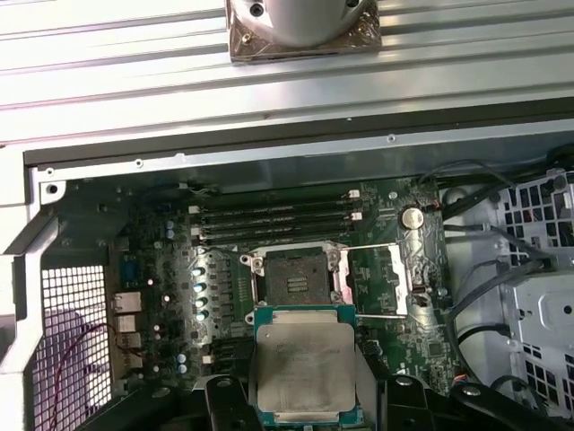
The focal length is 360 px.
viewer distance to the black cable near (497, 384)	30.8 cm
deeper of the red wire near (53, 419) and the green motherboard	the green motherboard
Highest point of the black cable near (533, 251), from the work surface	6.7 cm
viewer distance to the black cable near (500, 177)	32.2 cm
